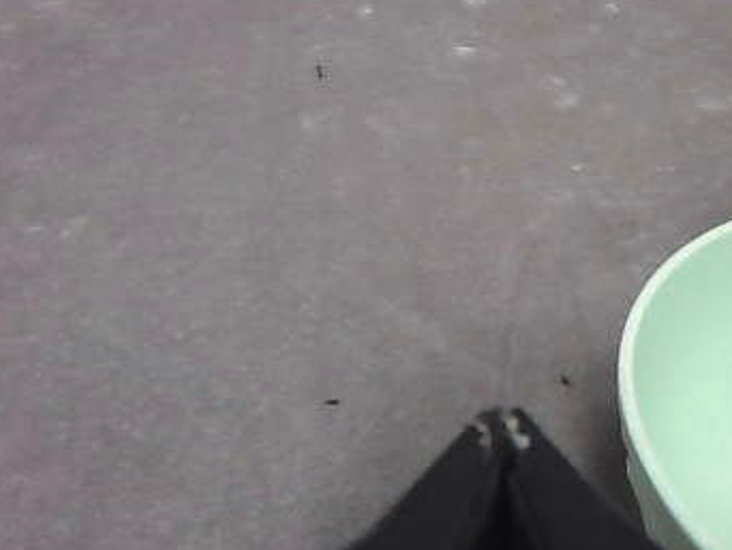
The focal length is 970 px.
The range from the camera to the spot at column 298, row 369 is 33.0 centimetres.
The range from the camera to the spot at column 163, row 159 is 45.5 centimetres.
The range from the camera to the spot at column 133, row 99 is 50.8 centimetres.
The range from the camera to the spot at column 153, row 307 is 36.6 centimetres.
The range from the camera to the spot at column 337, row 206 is 40.8 centimetres.
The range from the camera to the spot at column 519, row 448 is 11.6 centimetres.
